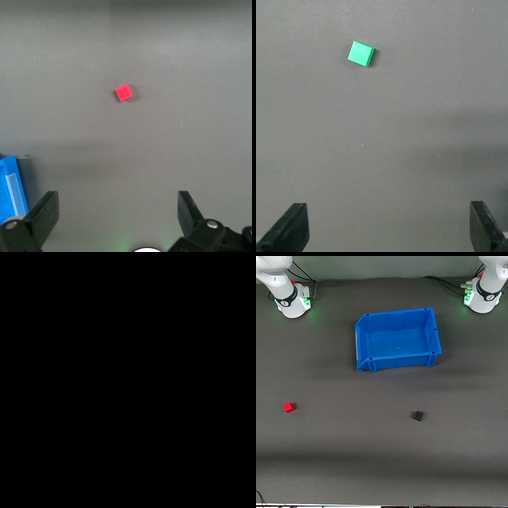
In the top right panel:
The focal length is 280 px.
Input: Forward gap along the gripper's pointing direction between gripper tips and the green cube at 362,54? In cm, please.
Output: 35.0 centimetres or so.
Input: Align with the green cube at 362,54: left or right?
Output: Left, judging by the image.
